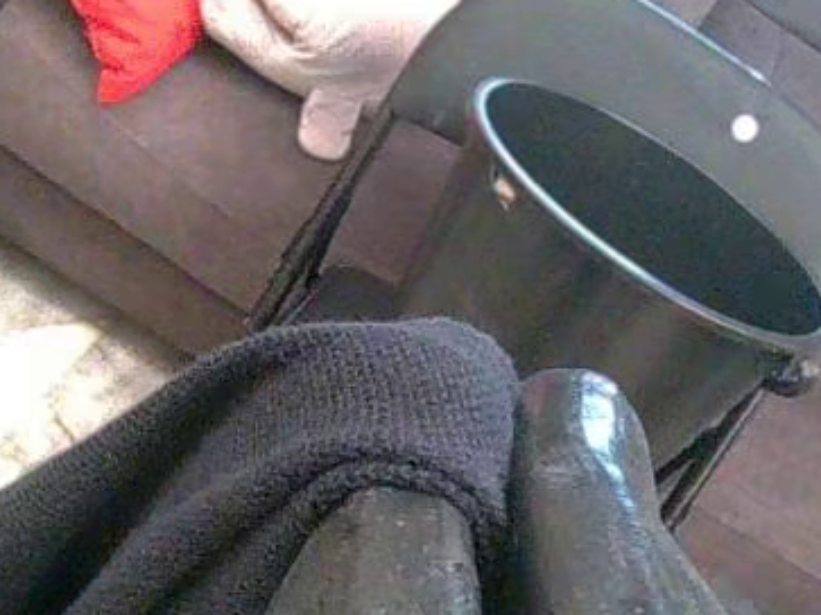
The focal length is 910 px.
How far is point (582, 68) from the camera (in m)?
0.778
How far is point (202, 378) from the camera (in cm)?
9.4
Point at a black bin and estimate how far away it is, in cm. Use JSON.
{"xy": [580, 240], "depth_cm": 54.5}
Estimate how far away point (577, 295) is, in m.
0.562
